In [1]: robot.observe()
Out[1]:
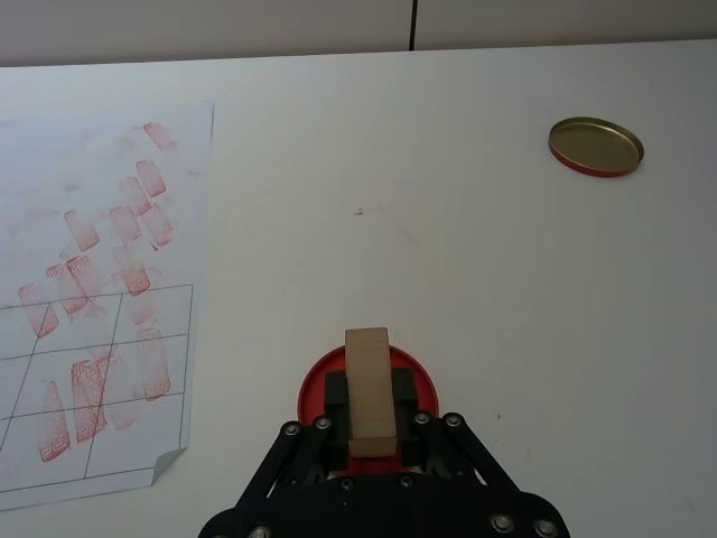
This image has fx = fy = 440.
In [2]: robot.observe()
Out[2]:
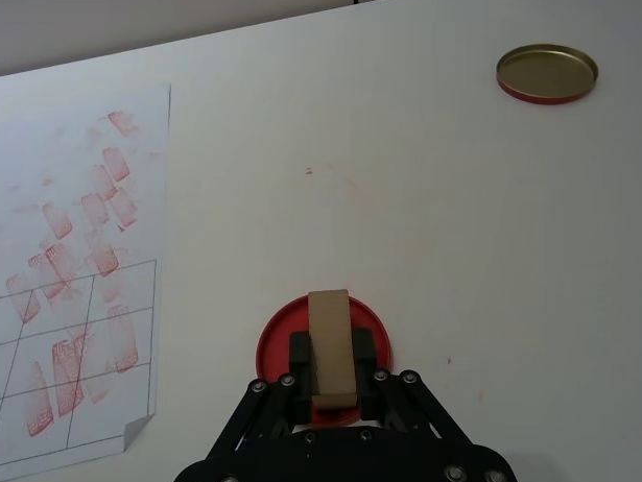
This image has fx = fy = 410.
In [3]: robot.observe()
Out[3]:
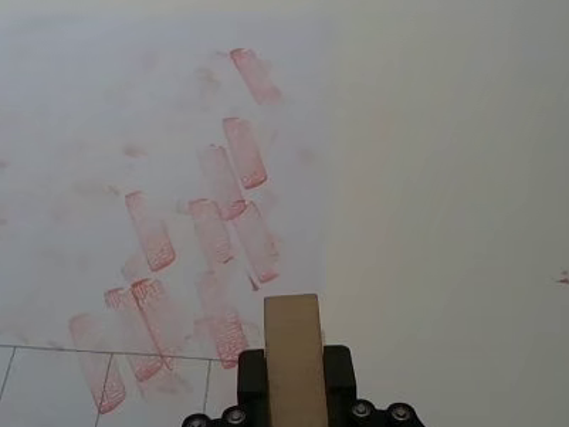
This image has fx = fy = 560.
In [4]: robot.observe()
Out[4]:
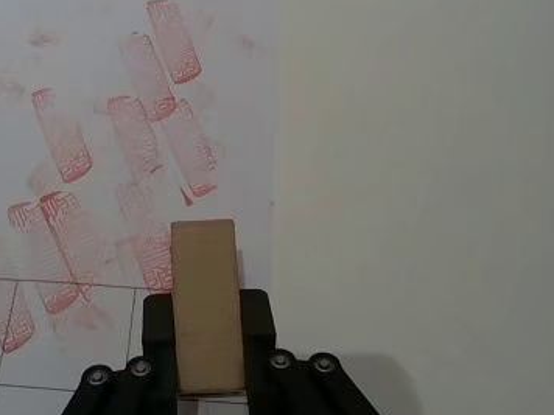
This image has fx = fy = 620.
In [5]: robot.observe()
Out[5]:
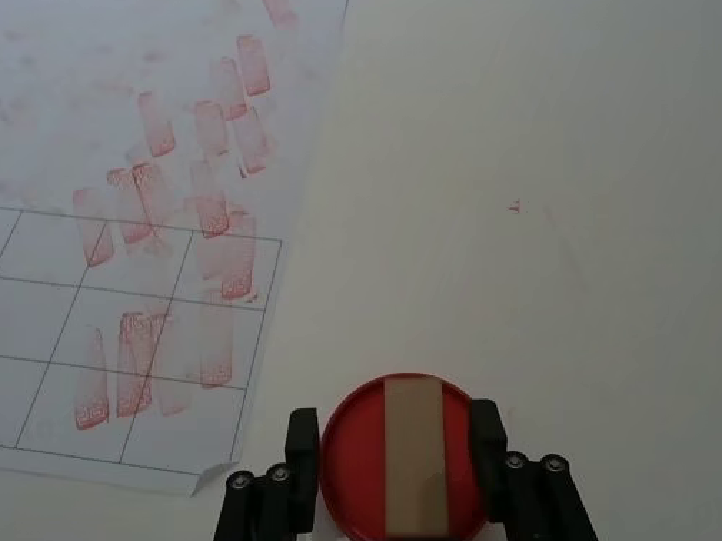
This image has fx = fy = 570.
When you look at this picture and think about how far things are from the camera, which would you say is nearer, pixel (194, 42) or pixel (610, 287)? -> Pixel (610, 287).
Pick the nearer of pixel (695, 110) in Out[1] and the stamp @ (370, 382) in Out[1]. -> The stamp @ (370, 382) in Out[1].
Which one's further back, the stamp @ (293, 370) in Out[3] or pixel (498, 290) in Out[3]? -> Pixel (498, 290) in Out[3].
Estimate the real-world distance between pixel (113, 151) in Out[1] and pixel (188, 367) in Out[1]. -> 189 mm.
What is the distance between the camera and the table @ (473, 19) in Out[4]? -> 202 mm.
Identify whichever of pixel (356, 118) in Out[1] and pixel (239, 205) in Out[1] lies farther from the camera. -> Pixel (356, 118) in Out[1].
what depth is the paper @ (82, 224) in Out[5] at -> 256 mm.
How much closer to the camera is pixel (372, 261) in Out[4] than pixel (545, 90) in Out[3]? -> 93 mm.
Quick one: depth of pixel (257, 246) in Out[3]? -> 240 mm.
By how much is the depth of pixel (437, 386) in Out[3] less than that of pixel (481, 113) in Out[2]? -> 68 mm.
